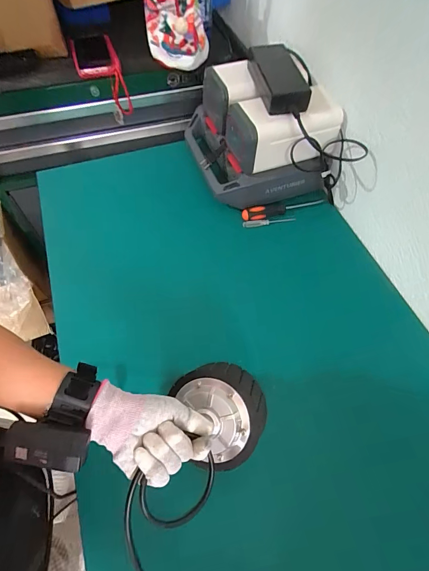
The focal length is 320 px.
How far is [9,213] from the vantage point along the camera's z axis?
2.942 feet

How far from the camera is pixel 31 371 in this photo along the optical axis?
0.303 m

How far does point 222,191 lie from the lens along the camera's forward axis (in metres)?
0.651

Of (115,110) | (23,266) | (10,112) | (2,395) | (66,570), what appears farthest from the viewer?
(23,266)

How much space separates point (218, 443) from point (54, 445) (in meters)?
0.186

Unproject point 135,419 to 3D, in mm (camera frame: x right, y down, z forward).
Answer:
(-80, 136, 315)

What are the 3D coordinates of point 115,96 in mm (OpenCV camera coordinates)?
(-224, -429, 726)

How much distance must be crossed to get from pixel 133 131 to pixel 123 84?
127mm

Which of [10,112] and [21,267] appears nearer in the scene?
[10,112]

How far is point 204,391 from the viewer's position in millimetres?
389

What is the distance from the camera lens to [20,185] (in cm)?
82.7

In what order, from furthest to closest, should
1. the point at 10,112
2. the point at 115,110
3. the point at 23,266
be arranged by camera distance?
1. the point at 23,266
2. the point at 115,110
3. the point at 10,112

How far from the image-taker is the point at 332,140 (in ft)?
2.059

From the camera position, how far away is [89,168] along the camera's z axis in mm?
756

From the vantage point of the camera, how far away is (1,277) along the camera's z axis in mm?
989

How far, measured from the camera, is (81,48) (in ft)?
2.526

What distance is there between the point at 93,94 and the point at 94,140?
0.408 ft

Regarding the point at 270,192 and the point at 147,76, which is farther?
the point at 147,76

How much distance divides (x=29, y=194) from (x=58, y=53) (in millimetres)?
345

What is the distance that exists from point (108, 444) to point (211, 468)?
113 millimetres

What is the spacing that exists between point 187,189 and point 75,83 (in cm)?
31.9

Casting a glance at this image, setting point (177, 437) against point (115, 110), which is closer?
point (177, 437)

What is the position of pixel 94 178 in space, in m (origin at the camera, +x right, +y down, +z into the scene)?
(-0.293, -0.261, 0.774)
